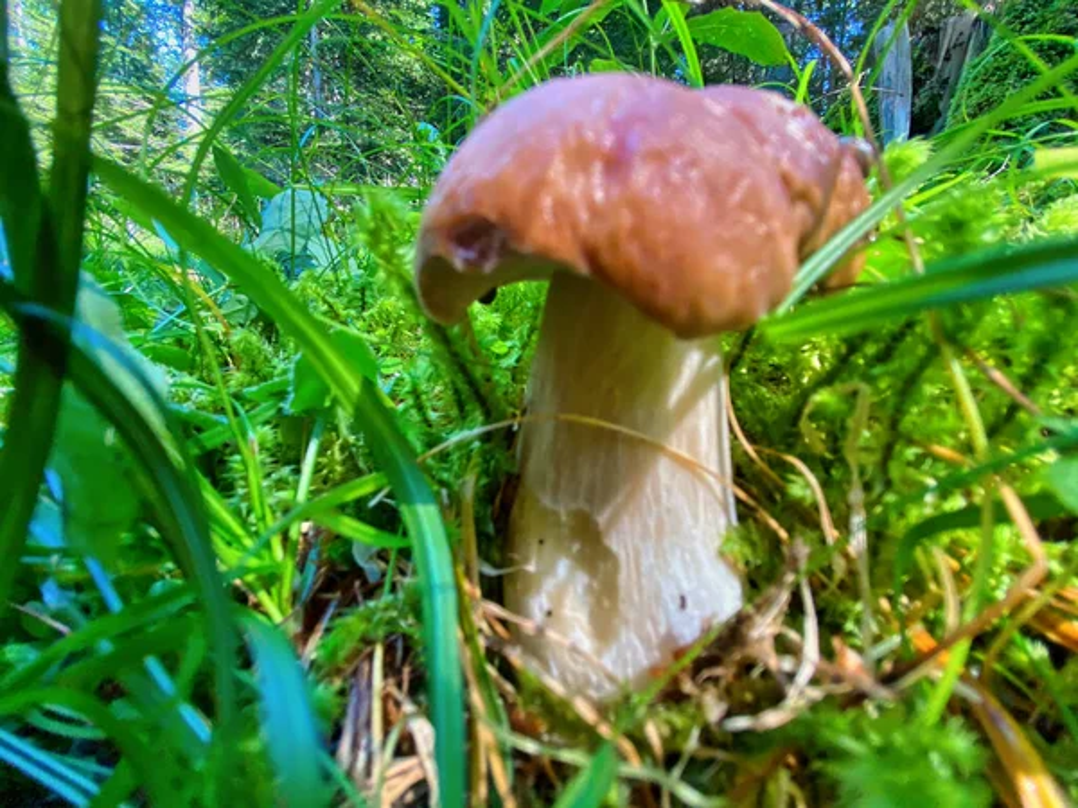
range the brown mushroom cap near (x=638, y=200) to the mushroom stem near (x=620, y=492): 7 centimeters
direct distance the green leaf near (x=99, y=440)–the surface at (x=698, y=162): 12 centimeters
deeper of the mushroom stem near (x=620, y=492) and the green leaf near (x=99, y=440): the mushroom stem
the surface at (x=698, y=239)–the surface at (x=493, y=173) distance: 4 centimeters
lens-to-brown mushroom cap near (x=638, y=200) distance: 13 centimeters
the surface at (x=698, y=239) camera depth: 13 centimeters
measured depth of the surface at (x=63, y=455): 15 centimeters
